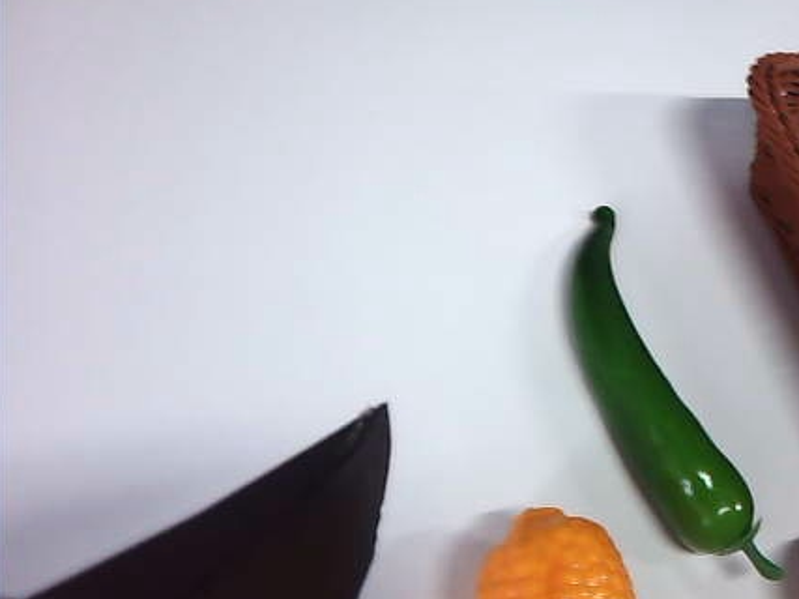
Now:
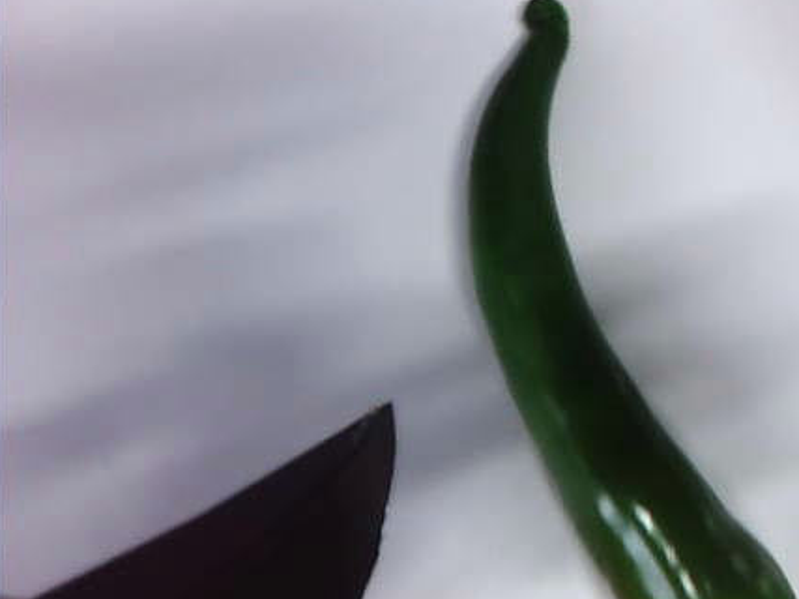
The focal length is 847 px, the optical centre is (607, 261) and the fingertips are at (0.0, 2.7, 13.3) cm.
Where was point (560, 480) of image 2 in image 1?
[620, 442]
